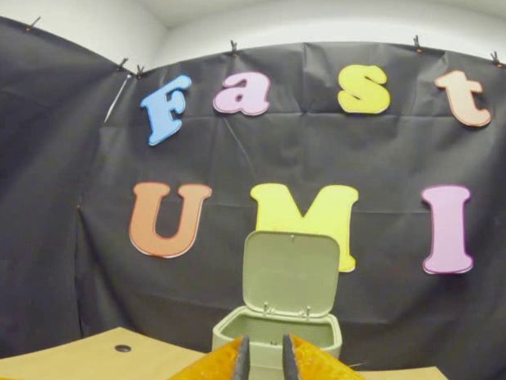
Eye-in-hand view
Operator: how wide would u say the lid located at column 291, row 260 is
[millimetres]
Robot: 192
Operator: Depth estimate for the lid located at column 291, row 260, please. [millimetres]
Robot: 521
